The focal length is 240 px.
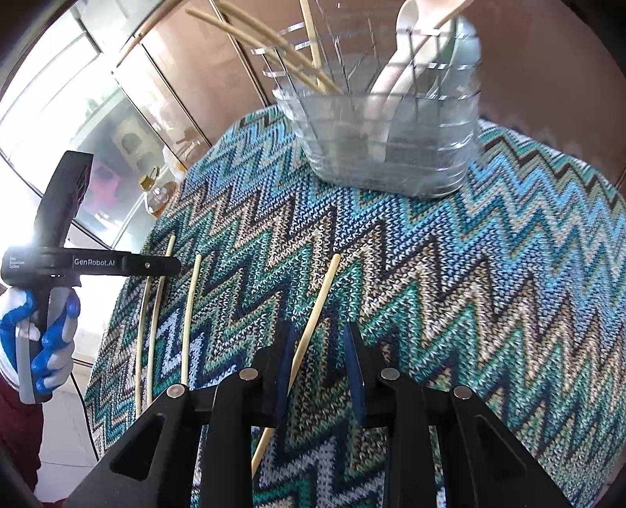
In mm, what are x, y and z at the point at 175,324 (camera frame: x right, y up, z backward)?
(-132, -53, -189)

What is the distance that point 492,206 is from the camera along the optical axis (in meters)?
0.152

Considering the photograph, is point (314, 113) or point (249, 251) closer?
point (314, 113)

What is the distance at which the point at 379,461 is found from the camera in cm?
10.6

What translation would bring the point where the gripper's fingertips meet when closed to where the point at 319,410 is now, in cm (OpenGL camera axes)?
(-0.1, -5.3, -0.2)

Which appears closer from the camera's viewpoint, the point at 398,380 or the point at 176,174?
the point at 398,380

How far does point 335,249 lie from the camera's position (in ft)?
0.575

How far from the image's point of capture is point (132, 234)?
796 millimetres

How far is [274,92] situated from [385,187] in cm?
11.2

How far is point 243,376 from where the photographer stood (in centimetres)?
7.4

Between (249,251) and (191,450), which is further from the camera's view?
(249,251)

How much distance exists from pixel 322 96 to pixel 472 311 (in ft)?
0.535

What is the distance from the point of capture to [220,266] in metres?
0.201

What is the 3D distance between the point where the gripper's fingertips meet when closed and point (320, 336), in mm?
24

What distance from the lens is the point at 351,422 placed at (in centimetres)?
12.2

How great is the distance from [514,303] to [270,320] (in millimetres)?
172

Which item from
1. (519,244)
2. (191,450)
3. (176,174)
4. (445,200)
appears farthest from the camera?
(176,174)

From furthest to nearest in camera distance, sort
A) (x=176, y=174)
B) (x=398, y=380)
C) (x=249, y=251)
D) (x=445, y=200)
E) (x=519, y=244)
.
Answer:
(x=176, y=174) > (x=249, y=251) > (x=445, y=200) > (x=519, y=244) > (x=398, y=380)

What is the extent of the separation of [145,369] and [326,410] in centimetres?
18.4

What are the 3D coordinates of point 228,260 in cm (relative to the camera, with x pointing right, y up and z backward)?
(-7.9, 0.5, -20.0)

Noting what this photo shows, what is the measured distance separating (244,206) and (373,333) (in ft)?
0.546

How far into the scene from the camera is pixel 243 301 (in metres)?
0.179

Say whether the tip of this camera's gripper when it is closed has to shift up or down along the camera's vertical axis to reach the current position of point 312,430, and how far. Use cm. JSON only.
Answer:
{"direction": "down", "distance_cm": 6.6}

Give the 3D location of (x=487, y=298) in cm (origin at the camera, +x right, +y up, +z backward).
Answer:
(11.0, -2.1, -12.9)

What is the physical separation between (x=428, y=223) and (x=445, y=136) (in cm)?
6.7

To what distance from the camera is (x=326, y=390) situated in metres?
0.136

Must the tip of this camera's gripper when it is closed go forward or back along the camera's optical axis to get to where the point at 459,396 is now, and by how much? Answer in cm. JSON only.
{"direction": "back", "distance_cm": 6.8}
